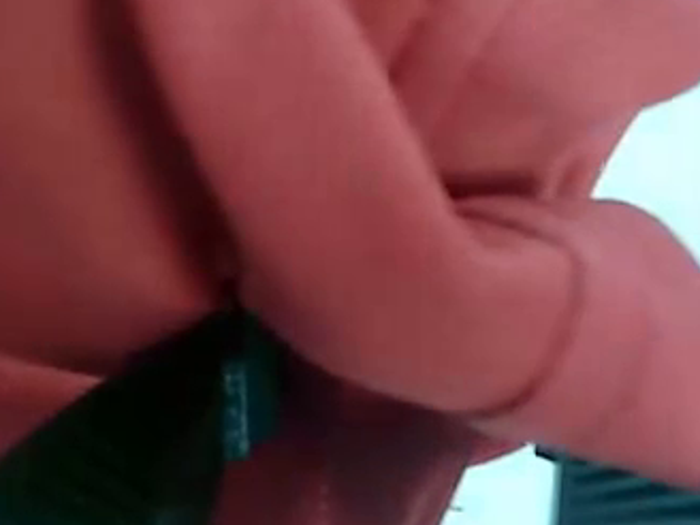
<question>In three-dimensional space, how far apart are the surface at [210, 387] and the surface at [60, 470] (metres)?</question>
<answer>Close to 0.021m.</answer>
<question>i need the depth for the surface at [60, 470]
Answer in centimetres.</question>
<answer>It's roughly 9.8cm from the lens.</answer>
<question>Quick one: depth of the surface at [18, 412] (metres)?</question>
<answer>Somewhere near 0.129m.</answer>
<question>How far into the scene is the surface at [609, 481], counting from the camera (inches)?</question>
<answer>Around 4.0in.</answer>
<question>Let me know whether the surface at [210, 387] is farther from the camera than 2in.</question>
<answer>yes</answer>
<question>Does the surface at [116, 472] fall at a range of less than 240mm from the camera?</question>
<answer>yes</answer>
